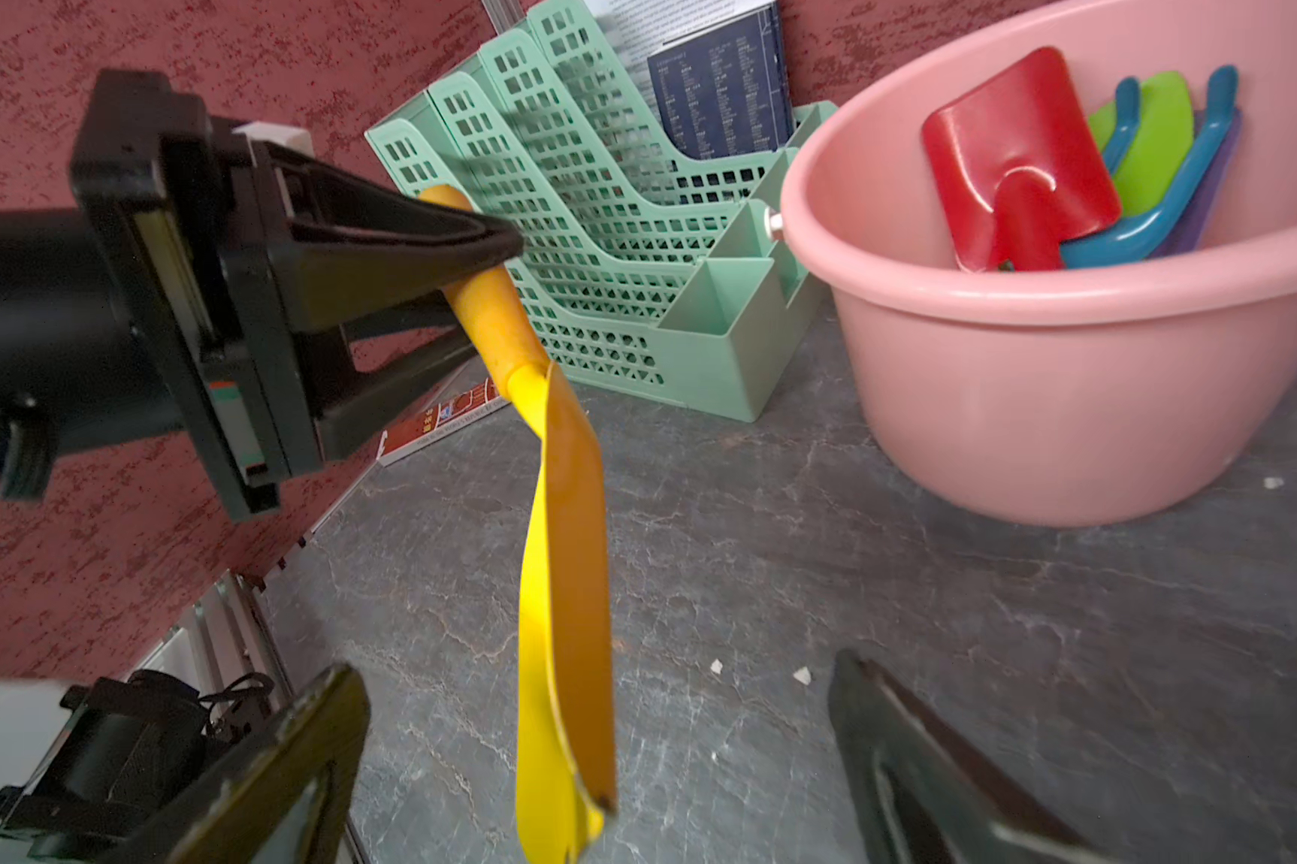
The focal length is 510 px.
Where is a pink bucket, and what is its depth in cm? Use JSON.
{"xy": [1064, 399], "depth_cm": 19.8}
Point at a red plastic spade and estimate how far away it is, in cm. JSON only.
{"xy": [1019, 170], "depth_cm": 27.0}
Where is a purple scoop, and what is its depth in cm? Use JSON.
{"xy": [1184, 236], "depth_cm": 23.7}
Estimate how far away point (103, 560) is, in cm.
53.3
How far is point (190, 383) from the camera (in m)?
0.12
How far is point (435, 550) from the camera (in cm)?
47.7
